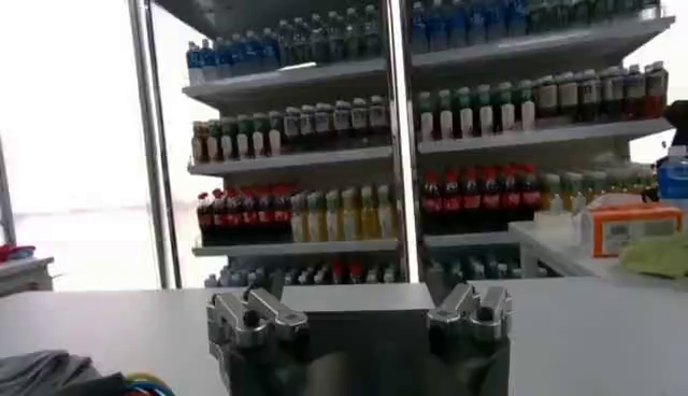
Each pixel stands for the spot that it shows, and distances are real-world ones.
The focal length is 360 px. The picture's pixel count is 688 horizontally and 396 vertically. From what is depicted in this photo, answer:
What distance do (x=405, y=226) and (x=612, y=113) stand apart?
2.808 ft

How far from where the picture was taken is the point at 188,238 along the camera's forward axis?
2.270 m

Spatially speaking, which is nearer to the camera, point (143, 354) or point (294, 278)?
point (143, 354)

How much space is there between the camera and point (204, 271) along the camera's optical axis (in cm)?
226.8

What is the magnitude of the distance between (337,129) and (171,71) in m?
1.389

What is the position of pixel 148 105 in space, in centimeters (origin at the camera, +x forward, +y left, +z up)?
(222.6, 125.5, 62.2)

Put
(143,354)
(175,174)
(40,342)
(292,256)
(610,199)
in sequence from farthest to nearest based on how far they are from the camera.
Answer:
(175,174), (292,256), (610,199), (40,342), (143,354)

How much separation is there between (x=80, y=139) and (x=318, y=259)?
76.47 inches

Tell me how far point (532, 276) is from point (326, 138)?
2.982 ft

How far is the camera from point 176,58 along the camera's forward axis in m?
2.177

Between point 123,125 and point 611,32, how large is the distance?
103.12 inches

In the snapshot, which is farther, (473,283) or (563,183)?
(563,183)

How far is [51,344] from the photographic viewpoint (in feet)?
1.656

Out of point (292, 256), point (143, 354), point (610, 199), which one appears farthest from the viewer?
point (292, 256)

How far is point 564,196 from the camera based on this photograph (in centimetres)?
127.2

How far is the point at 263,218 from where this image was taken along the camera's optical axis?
147.7cm

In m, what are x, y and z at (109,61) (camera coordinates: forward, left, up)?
(2.276, 1.544, 0.922)

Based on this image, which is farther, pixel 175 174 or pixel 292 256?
pixel 175 174

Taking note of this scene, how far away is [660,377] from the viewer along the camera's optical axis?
32.6 cm

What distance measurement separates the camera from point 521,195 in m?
1.301

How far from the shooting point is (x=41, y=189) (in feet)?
8.094

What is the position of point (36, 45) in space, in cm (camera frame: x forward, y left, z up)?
(236.9, 209.4, 106.5)

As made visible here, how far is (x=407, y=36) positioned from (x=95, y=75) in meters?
2.159
